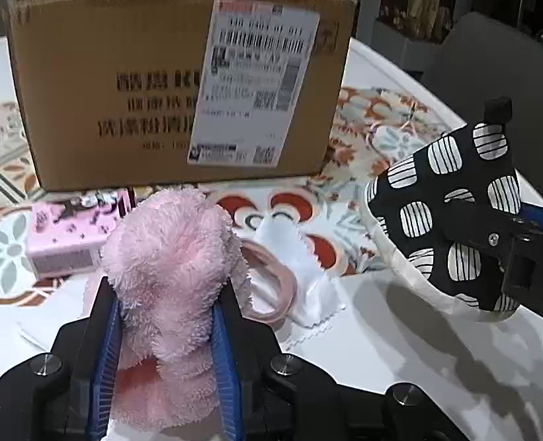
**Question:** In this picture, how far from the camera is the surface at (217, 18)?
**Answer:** About 226 millimeters

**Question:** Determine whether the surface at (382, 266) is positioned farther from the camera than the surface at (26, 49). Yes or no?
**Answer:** Yes

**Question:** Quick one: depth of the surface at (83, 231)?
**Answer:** About 219 millimeters

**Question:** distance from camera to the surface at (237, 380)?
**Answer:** About 76 millimeters

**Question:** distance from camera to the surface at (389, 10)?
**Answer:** About 2271 millimeters

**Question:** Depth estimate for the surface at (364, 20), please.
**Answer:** About 2592 millimeters

